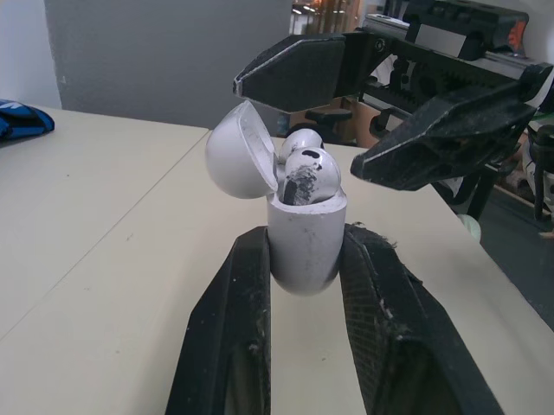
farther item, the spot at (x=235, y=138) vs the spot at (x=56, y=279) = the spot at (x=56, y=279)
distance camera to the white earbud case at pixel (x=304, y=239) = 78mm
depth of the spot at (x=476, y=127) = 103mm
the spot at (x=466, y=40) distance to camera = 120mm
depth to the spot at (x=162, y=345) = 206mm
